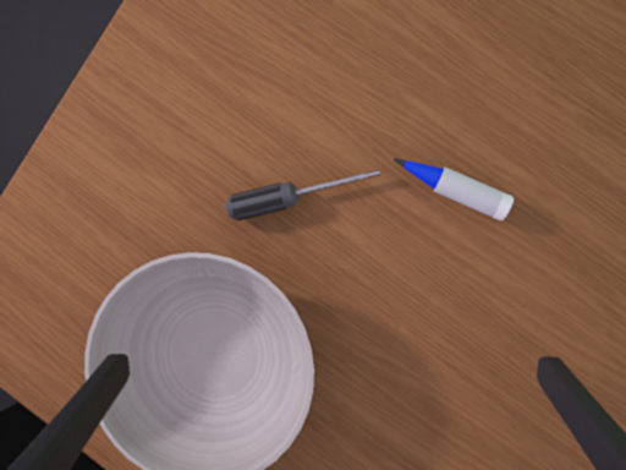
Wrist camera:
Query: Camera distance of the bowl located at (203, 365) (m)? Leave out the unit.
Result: 0.435
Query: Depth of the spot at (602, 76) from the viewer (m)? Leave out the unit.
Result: 0.395
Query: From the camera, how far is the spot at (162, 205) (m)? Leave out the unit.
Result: 0.437
